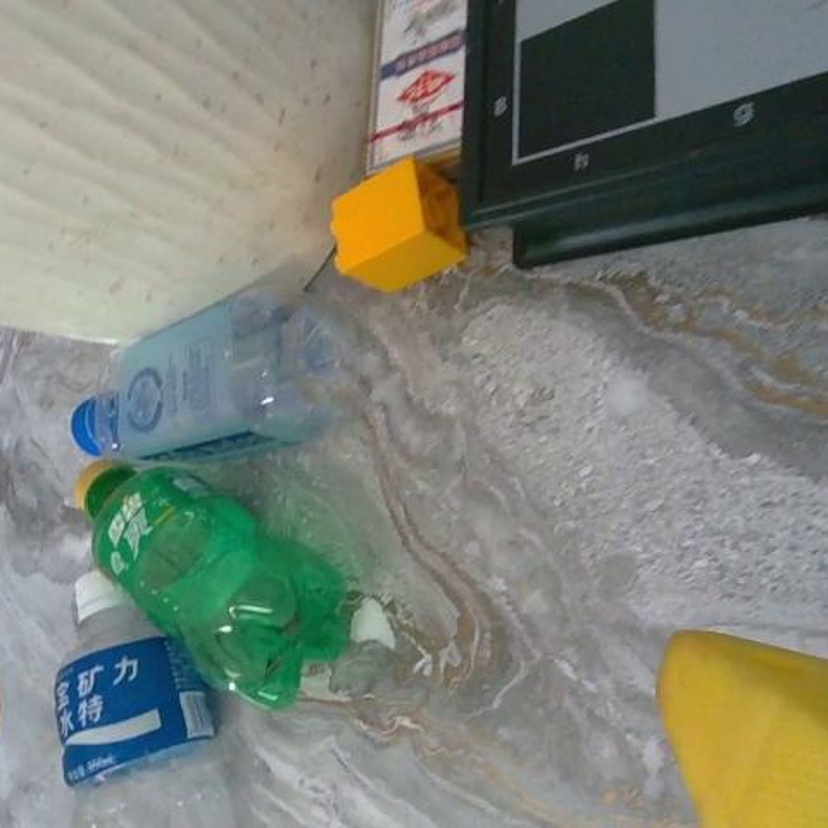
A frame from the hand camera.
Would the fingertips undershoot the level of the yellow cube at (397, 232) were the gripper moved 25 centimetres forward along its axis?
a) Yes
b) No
b
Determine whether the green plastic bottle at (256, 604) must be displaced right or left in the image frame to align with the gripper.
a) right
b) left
a
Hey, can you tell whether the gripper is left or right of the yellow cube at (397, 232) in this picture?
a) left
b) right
a
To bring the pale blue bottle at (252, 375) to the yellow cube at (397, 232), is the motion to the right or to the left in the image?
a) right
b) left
a
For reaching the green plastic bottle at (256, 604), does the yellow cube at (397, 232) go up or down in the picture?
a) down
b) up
a
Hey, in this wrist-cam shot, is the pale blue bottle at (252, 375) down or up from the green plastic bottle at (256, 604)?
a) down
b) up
b
